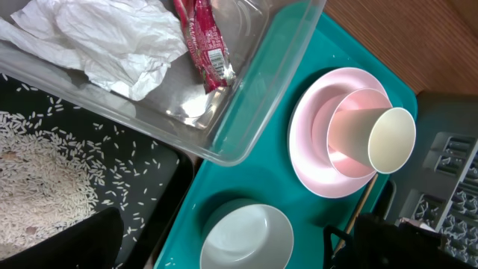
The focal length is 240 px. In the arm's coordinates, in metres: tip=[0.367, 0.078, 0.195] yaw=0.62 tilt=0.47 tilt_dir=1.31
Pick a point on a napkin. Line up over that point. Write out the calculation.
Napkin: pixel (113, 37)
Spot straight below the gripper: (175, 137)
Gap right in the image ≈ -0.054 m
Gap up in the image ≈ 0.094 m
Image right, in the arm's axes = (cos(yaw), sin(yaw)) = (cos(0.62), sin(0.62)) = (0.814, 0.581)
Image up, in the arm's axes = (-sin(yaw), cos(yaw)) = (-0.581, 0.814)
Move = gap right × image right + gap up × image up = -0.054 × (0.814, 0.581) + 0.094 × (-0.581, 0.814) = (-0.099, 0.045) m
Target = tip + move = (0.367, 0.078) + (-0.099, 0.045) = (0.268, 0.123) m
Length of the move = √((-0.099)² + 0.045²) = 0.109 m
Lined up before the move (within 0.02 m)? 0.109 ≥ 0.02, so no
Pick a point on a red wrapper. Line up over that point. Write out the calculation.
Red wrapper: pixel (201, 45)
Spot straight below the gripper: (175, 137)
Gap right in the image ≈ 0.026 m
Gap up in the image ≈ 0.099 m
Image right, in the arm's axes = (cos(yaw), sin(yaw)) = (cos(0.62), sin(0.62)) = (0.814, 0.581)
Image up, in the arm's axes = (-sin(yaw), cos(yaw)) = (-0.581, 0.814)
Move = gap right × image right + gap up × image up = 0.026 × (0.814, 0.581) + 0.099 × (-0.581, 0.814) = (-0.036, 0.096) m
Target = tip + move = (0.367, 0.078) + (-0.036, 0.096) = (0.331, 0.174) m
Length of the move = √((-0.036)² + 0.096²) = 0.103 m
Lined up before the move (within 0.02 m)? 0.103 ≥ 0.02, so no
